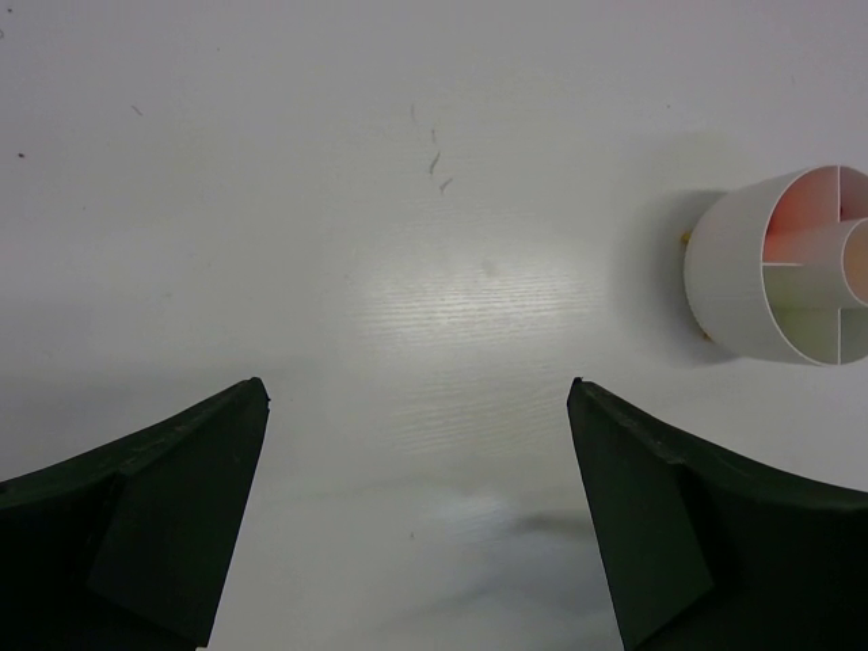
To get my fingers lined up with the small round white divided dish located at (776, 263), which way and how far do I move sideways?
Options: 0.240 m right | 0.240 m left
0.240 m right
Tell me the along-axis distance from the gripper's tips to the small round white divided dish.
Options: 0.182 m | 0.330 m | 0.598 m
0.182 m
